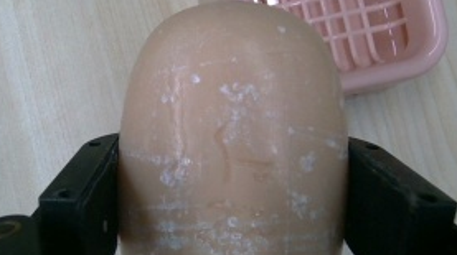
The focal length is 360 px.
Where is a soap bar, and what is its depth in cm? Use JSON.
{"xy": [233, 168], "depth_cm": 7.1}
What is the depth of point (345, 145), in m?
0.08
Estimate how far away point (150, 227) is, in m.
0.08
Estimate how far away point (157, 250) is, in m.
0.07
